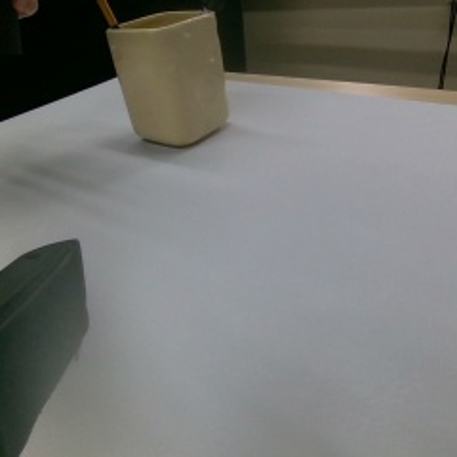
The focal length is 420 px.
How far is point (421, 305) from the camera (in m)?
0.20
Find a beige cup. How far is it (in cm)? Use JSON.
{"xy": [164, 44], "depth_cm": 34.7}
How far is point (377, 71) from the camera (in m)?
1.49
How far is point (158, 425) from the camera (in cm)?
17.1
